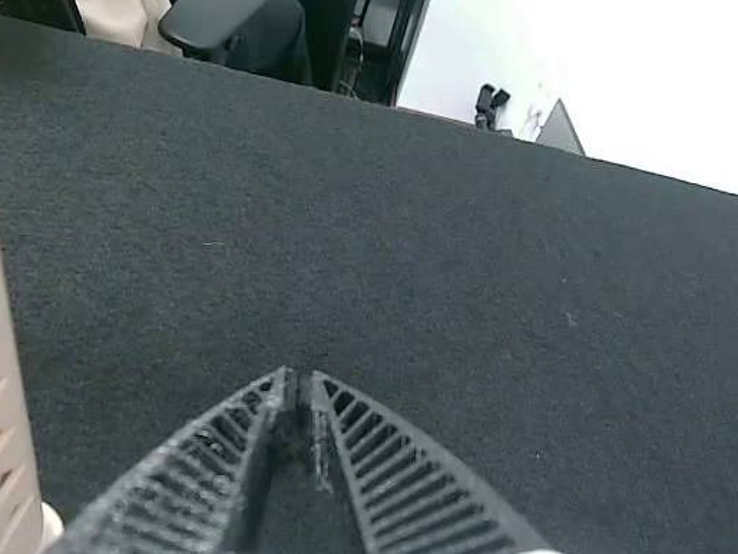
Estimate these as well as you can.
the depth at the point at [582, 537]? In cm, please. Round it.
The point at [582, 537] sits 27 cm from the camera.
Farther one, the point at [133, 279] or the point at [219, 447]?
Comparing the point at [133, 279] with the point at [219, 447], the object at greater depth is the point at [133, 279].
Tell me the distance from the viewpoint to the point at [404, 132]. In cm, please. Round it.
In camera coordinates, the point at [404, 132] has a depth of 45 cm.
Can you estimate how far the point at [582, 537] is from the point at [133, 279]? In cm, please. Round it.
The actual distance between the point at [133, 279] and the point at [582, 537] is close to 22 cm.
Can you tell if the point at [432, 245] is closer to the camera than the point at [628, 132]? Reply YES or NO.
YES
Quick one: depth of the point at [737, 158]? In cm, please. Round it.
The distance from the camera to the point at [737, 158] is 103 cm.
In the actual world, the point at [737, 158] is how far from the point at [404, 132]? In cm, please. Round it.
distance from the point at [737, 158] to the point at [404, 132] is roughly 81 cm
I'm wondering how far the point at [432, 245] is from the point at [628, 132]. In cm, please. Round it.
From the point at [628, 132] to the point at [432, 245] it is 103 cm.
